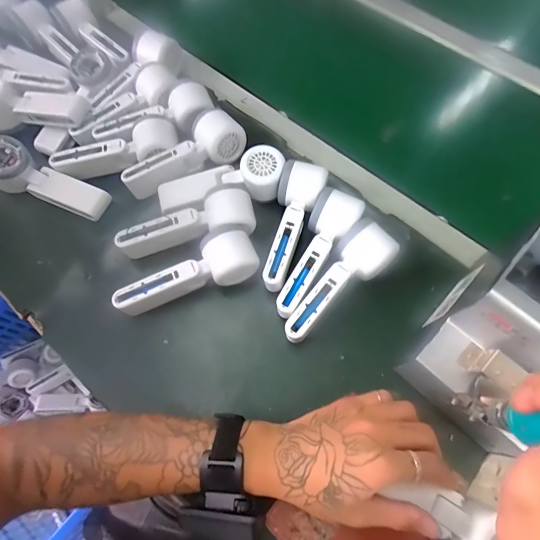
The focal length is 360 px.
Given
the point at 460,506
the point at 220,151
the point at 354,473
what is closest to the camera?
the point at 354,473

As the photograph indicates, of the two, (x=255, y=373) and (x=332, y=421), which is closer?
(x=332, y=421)

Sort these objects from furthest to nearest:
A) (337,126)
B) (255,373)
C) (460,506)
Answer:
(337,126) > (255,373) > (460,506)

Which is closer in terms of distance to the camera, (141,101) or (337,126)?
(141,101)

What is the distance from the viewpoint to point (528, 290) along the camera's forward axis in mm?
377

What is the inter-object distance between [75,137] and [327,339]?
0.43 m

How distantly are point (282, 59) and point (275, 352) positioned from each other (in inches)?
41.80

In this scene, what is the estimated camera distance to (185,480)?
11.72 inches

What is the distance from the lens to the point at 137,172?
46.5 centimetres

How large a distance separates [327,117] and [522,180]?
0.74 m

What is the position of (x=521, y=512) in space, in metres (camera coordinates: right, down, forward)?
(0.139, 0.134, 0.200)

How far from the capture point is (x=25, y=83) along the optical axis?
496 millimetres

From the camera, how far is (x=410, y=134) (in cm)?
141.8

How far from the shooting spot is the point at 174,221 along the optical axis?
1.414 feet

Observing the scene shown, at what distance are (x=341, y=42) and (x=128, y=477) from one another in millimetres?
1305

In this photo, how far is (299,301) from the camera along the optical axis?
1.312 ft

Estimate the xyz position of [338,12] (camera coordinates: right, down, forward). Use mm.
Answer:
(209, -791, 1109)

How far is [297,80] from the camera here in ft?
3.92

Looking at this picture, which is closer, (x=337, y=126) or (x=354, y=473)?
(x=354, y=473)

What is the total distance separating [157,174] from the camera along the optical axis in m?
0.47

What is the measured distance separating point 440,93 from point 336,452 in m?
1.39

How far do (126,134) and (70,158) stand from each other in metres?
0.08

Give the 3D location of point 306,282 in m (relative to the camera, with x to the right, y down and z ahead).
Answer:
(0.041, 0.014, 0.407)
